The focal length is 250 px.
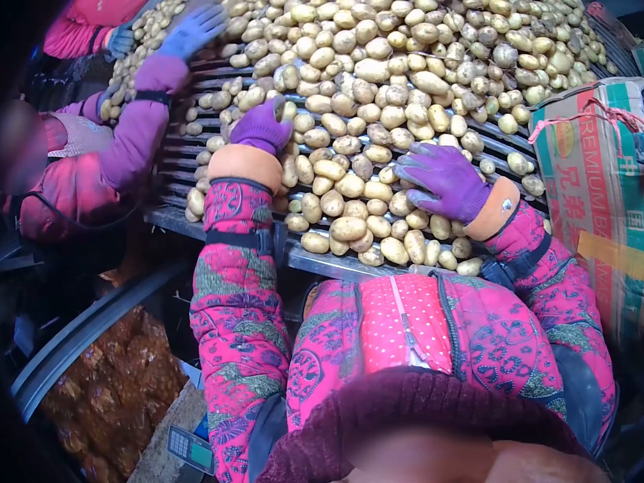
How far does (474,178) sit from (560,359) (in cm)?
26.2

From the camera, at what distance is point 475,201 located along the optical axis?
0.279 meters

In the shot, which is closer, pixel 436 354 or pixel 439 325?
pixel 436 354

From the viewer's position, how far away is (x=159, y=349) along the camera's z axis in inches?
57.27

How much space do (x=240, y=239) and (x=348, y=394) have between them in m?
0.232

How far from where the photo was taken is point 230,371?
21.7 cm

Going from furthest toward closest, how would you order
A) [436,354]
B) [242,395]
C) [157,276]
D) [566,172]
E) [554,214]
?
[157,276]
[554,214]
[566,172]
[242,395]
[436,354]

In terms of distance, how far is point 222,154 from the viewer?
0.947 feet

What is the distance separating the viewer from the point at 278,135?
32.8 centimetres

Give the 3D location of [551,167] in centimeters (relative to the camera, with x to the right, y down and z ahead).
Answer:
(37.4, -12.9, 26.4)

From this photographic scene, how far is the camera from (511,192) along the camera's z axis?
0.818 ft

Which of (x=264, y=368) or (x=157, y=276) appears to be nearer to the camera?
(x=264, y=368)

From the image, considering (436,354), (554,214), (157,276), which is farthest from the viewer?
(157,276)

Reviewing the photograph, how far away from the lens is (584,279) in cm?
18.9

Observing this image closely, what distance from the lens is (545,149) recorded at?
268mm

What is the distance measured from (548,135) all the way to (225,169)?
1.615 feet

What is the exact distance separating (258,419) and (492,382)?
0.672ft

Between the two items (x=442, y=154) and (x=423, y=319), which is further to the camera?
(x=442, y=154)

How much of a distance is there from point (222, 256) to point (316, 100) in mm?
292

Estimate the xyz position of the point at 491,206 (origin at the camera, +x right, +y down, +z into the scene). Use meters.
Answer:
(0.209, -0.046, 0.255)

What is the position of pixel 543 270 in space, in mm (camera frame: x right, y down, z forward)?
(298, 39, 235)

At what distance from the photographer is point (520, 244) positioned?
0.813 feet

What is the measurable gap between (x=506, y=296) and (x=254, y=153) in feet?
1.102
